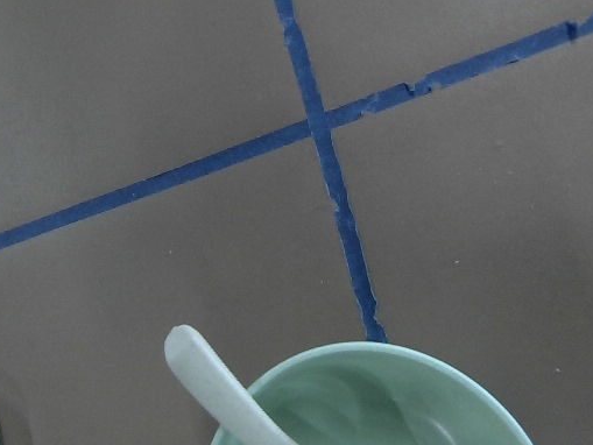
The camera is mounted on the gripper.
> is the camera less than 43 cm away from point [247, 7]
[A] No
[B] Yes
B
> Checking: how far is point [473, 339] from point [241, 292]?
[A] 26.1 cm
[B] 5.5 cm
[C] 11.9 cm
C
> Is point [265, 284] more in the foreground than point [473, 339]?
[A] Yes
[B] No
B
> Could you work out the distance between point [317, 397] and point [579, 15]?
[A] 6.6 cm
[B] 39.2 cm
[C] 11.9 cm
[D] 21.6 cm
D
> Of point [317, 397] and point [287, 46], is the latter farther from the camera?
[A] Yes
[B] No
A
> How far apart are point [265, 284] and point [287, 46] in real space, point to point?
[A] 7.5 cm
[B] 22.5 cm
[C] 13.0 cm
C
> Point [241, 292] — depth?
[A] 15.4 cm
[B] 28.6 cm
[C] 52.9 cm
B
